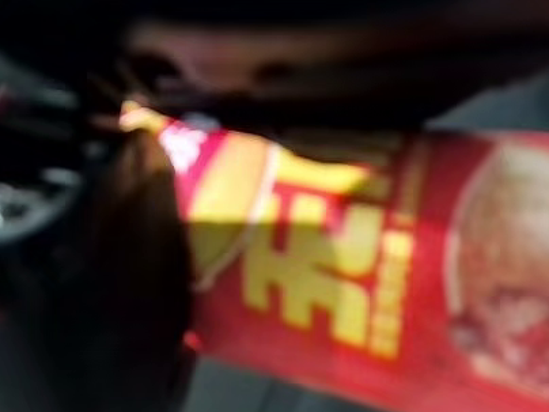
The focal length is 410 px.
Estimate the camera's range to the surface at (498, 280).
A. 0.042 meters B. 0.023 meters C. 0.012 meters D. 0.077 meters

D. 0.077 meters

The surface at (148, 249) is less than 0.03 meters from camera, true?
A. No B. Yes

A. No

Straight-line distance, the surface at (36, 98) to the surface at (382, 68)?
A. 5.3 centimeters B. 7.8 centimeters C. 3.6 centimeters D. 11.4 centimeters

A. 5.3 centimeters

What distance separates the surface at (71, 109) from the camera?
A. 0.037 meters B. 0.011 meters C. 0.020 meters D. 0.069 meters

D. 0.069 meters

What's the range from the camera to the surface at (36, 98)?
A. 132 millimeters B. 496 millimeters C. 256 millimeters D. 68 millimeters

D. 68 millimeters

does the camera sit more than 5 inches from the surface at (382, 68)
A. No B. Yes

A. No

